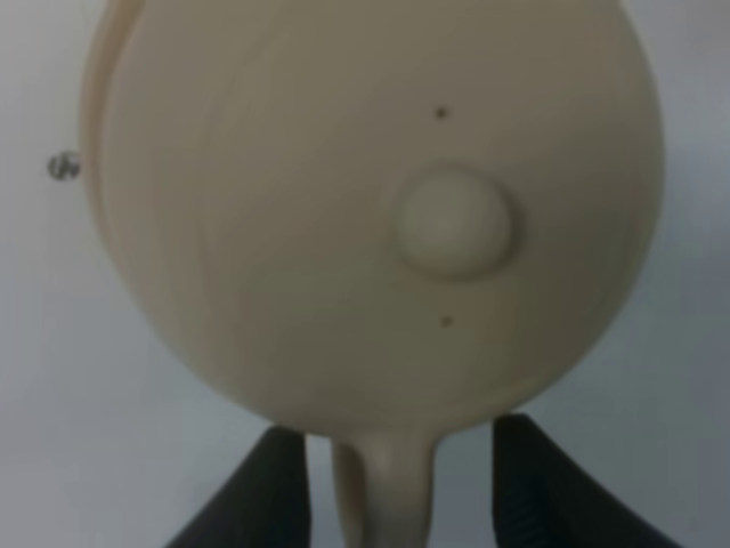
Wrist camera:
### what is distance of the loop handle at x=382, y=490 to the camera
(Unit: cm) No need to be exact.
10 cm

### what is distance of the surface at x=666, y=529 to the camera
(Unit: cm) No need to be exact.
19 cm

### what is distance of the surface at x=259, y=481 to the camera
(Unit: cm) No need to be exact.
10 cm

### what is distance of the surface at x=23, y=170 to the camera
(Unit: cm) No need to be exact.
13 cm

